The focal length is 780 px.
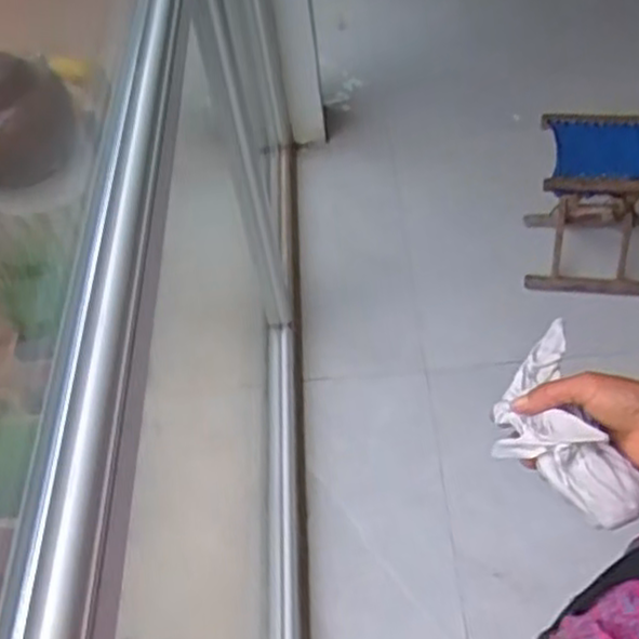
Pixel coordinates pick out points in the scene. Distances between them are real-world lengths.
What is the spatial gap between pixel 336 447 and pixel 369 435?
78mm

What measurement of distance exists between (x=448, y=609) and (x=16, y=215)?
1341 mm

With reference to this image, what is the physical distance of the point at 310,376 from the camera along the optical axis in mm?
1779

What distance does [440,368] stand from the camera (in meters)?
1.82

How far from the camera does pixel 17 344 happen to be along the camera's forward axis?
1870 millimetres

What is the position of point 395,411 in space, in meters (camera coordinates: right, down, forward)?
(0.171, 0.207, 1.768)

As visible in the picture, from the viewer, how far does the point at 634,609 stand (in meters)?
0.46

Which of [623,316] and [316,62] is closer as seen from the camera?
[623,316]

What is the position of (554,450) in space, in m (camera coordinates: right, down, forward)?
(0.176, 0.098, 0.589)

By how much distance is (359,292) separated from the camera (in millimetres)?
1944

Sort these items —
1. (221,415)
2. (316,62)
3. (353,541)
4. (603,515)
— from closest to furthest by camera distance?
(603,515), (353,541), (221,415), (316,62)

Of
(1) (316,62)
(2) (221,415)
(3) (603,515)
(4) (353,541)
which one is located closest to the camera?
(3) (603,515)

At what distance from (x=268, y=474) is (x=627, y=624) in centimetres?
141.7

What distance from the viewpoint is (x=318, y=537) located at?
1.60 metres

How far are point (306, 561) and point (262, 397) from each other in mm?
421

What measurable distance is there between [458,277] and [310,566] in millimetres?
820

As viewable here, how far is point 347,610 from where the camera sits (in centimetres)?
152.4

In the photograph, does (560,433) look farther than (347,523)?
No

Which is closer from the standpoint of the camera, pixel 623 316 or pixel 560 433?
pixel 560 433

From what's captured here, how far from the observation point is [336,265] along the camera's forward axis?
200.3cm

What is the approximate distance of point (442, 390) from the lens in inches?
70.85

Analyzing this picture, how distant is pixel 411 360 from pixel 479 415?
20.5 centimetres

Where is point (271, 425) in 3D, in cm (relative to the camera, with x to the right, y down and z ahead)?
(-11.3, 25.1, 185.2)
